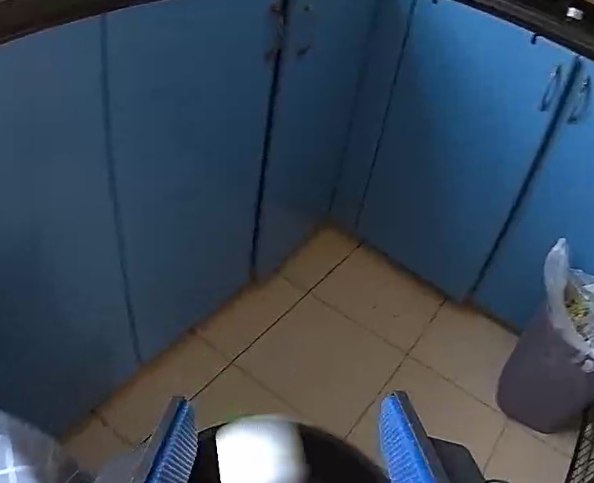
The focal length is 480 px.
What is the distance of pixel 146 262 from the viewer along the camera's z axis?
2.543ft

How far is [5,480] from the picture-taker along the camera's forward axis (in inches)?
8.78

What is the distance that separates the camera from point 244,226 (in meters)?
1.002

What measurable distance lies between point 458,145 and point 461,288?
0.389m

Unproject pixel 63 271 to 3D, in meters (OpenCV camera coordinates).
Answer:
(-0.327, 0.038, 0.620)

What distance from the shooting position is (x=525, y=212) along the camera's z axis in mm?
1008

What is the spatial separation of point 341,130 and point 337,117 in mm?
57

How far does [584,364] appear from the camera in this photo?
80.1 centimetres

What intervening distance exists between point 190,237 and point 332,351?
1.443ft

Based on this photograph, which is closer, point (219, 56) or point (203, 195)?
point (219, 56)

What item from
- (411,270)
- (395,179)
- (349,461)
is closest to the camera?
(349,461)

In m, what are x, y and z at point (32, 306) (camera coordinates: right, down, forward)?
(-0.366, 0.083, 0.592)

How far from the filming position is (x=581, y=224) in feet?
3.071

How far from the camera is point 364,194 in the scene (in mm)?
1270

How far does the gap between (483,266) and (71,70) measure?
100.3 centimetres

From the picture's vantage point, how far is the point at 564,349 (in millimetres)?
822

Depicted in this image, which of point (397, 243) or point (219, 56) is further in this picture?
point (397, 243)

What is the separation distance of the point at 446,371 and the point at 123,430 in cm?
73.6

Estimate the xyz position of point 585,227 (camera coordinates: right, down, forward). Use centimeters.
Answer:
(63.6, -4.2, 92.9)

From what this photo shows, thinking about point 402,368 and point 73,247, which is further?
point 402,368

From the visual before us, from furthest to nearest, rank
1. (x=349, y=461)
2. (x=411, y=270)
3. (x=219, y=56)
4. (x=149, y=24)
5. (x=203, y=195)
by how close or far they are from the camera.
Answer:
(x=411, y=270) > (x=203, y=195) > (x=219, y=56) > (x=149, y=24) > (x=349, y=461)

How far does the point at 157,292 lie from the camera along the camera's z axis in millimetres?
849

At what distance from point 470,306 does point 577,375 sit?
45.2 centimetres
